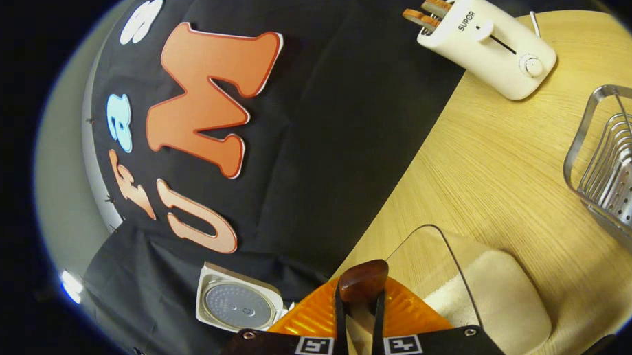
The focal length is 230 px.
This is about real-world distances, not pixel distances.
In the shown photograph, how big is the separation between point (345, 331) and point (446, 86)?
1.663 ft

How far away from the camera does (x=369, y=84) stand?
1.285 ft

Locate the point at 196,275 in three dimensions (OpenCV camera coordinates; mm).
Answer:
(-472, 403, 663)

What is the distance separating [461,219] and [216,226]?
25.63 inches

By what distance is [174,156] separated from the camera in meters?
0.508

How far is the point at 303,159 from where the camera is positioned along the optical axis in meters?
0.489

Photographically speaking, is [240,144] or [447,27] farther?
[240,144]

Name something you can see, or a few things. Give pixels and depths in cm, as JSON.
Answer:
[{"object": "toaster", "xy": [488, 46], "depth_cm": 14.6}]

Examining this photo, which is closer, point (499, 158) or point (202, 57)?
point (499, 158)

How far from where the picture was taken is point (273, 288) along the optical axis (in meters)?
0.460

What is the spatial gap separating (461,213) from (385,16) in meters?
0.433

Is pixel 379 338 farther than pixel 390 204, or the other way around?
pixel 390 204

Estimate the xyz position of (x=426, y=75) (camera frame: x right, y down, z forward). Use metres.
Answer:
(0.219, -0.245, 0.370)

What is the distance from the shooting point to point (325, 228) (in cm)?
58.9

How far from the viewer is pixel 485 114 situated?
0.271 m

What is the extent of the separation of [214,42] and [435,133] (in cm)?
53.7

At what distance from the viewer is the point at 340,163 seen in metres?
0.490

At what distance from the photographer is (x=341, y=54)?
1.185 ft
